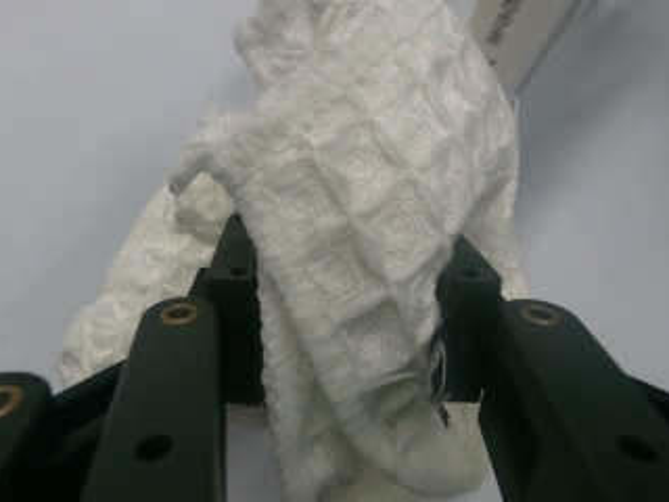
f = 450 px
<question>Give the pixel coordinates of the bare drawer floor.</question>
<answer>This photo doesn't show any bare drawer floor.</answer>
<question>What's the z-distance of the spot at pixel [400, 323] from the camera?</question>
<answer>7.9 centimetres</answer>
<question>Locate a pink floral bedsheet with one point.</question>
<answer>I can't find the pink floral bedsheet in this picture.</answer>
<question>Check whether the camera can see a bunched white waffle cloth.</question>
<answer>yes</answer>
